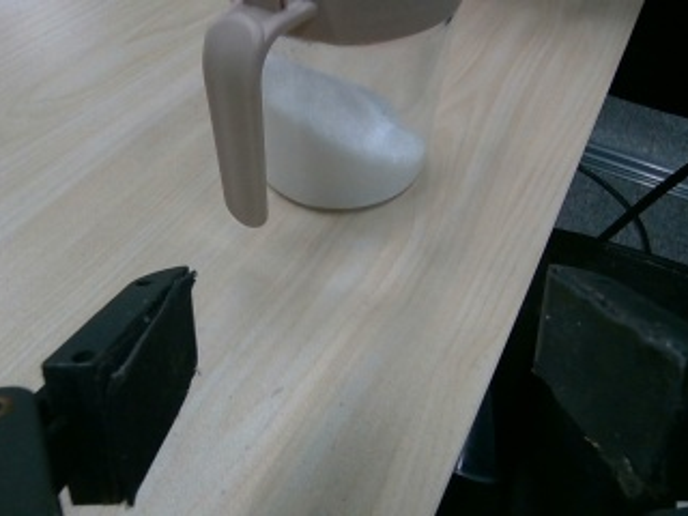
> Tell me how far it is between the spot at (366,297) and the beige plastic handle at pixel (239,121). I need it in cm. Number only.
8.0
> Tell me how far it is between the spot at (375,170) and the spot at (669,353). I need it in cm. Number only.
14.2
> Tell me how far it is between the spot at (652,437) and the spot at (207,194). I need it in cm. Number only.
18.3
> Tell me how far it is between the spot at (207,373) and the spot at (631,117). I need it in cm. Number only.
139.9
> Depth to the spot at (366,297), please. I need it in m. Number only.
0.178
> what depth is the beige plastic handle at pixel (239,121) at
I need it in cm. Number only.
13.6
